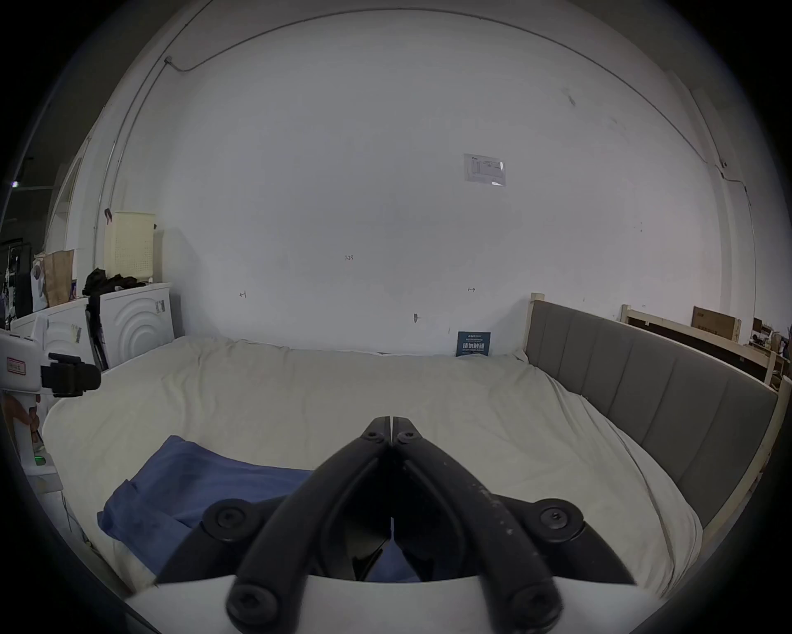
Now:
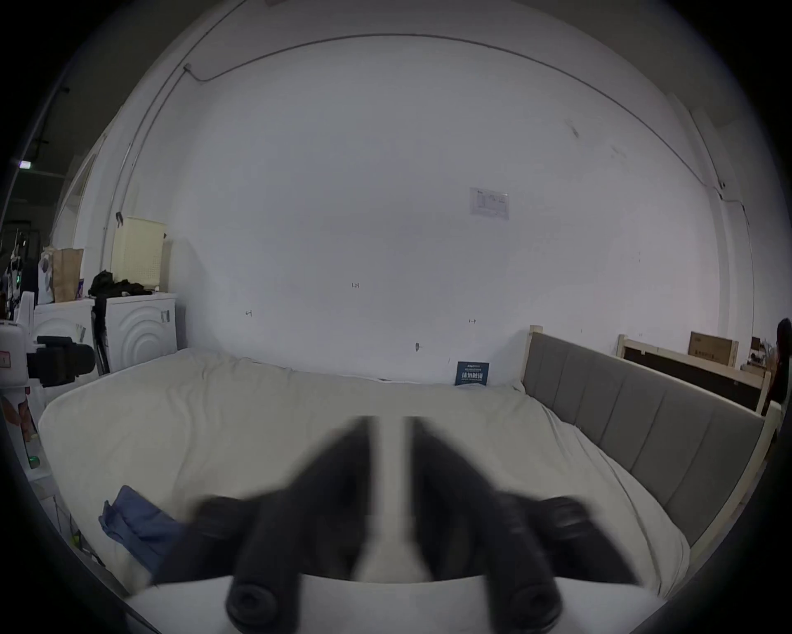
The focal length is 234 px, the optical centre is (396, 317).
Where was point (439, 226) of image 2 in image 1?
[433, 193]
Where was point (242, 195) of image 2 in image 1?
[230, 176]
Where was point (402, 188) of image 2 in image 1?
[393, 156]
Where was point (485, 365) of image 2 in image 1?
[487, 335]
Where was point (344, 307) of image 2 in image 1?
[339, 281]
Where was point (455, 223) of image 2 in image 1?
[450, 189]
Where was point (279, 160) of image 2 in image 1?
[265, 138]
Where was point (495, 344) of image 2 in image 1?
[495, 314]
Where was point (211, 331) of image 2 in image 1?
[207, 316]
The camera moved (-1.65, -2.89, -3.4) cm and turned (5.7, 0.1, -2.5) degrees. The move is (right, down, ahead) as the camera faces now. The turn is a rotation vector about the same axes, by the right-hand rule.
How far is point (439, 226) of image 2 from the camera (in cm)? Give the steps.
Match in image 1: (433, 193)
Lens distortion: too large to triangulate
Depth by eye ≈ 112.3 cm
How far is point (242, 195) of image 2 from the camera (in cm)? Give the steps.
Match in image 1: (230, 176)
Lens distortion: too large to triangulate
Depth by eye ≈ 113.6 cm
